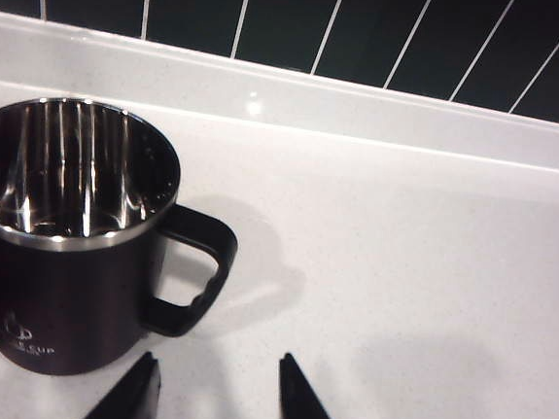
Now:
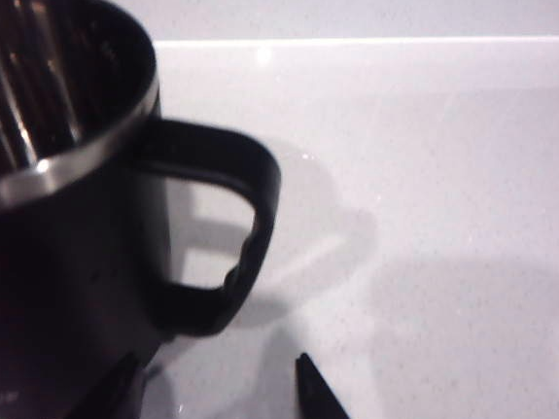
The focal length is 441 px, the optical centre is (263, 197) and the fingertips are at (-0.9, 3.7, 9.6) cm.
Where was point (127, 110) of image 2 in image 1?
[164, 204]
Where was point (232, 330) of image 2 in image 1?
[188, 336]
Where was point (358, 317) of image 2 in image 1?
[277, 344]
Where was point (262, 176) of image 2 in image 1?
[226, 246]
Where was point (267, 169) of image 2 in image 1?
[230, 242]
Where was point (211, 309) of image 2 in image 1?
[179, 317]
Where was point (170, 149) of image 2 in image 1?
[179, 224]
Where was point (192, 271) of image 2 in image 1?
[169, 291]
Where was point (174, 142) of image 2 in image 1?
[182, 220]
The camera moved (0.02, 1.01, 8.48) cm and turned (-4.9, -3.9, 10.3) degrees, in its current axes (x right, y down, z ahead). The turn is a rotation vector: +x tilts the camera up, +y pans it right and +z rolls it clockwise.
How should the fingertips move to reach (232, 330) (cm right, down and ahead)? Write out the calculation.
Same point in image 1: (188, 336)
Lens distortion: small
Corrected for the turn = (188, 336) rotated by (4.9, 3.9, -10.3) degrees = (242, 303)
Shift in y = 303 - 330 = -27 px
Pixels from centre = 303 - 197 = 106 px
Depth = (focal length · move down - pixels from centre · move ahead) / shift = (441 · 1.01 - 106 · 8.48) / (-27) = (445.41 - 898.88) / (-27) = -453.47 / (-27) = 16.8 cm
Right of the camera = (x - centre x) · depth / focal length = (232 - 263) · 16.8 / 441 = -1.2 cm
Down from the camera = (y - centre y) · depth / focal length = (330 - 197) · 16.8 / 441 = 5.1 cm
From the fingertips = (right, down, depth) - fingertips = (-1.2, 5.1, 16.8) - (-0.9, 3.7, 9.6) = (-0.3, 1.4, 7.2) cm
Is that point where the fingertips would close? no
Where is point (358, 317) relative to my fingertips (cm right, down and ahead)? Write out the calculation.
Same point in image 1: (277, 344)
Lens distortion: small
Corrected for the turn = (277, 344) rotated by (4.9, 3.9, -10.3) degrees = (329, 297)
Shift in x = 329 - 358 = -29 px
Pixels from centre = 329 - 263 = 66 px
Depth = (focal length · move right - pixels from centre · move ahead) / shift = (441 · 0.02 - 66 · 8.48) / (-29) = (8.82 - 559.68) / (-29) = -550.86 / (-29) = 19.0 cm
Right of the camera = (x - centre x) · depth / focal length = (358 - 263) · 19.0 / 441 = 4.1 cm
Down from the camera = (y - centre y) · depth / focal length = (317 - 197) · 19.0 / 441 = 5.2 cm
From the fingertips = (right, down, depth) - fingertips = (4.1, 5.2, 19.0) - (-0.9, 3.7, 9.6) = (5.0, 1.5, 9.4) cm
Is that point where the fingertips would close? no
